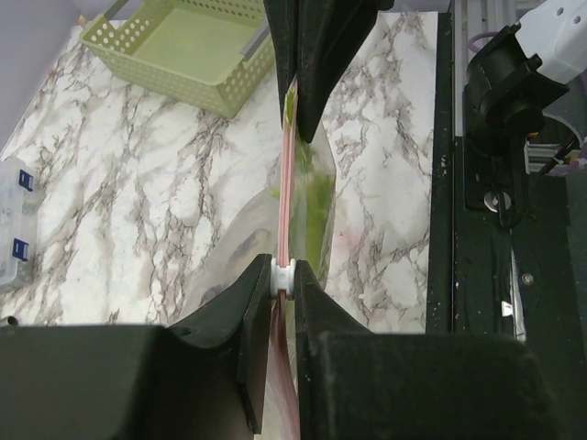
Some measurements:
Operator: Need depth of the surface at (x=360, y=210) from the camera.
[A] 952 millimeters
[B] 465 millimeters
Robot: [B] 465 millimeters
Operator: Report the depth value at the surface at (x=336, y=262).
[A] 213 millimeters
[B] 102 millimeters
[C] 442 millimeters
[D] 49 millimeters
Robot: [C] 442 millimeters
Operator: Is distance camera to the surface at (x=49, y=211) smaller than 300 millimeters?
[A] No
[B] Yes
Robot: [A] No
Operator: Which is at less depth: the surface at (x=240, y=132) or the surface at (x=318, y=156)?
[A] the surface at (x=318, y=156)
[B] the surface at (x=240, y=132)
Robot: [A] the surface at (x=318, y=156)
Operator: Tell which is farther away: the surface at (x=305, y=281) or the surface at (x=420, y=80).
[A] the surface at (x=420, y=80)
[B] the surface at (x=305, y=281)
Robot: [A] the surface at (x=420, y=80)
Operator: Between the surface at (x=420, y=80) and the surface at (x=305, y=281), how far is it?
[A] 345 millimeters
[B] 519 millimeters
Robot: [B] 519 millimeters
